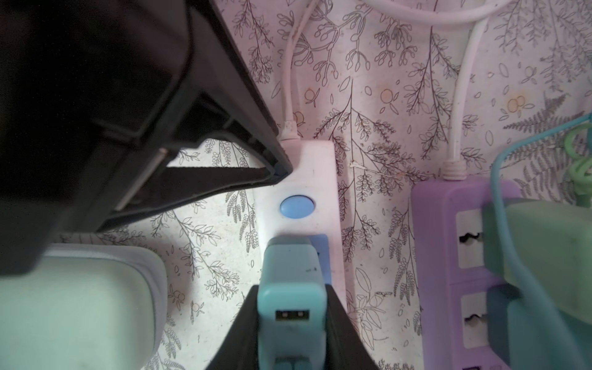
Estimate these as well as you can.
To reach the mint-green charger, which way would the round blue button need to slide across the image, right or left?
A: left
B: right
A
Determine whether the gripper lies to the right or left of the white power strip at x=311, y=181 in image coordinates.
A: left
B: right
A
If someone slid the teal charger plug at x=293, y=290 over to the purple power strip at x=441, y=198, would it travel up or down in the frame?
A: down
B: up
B
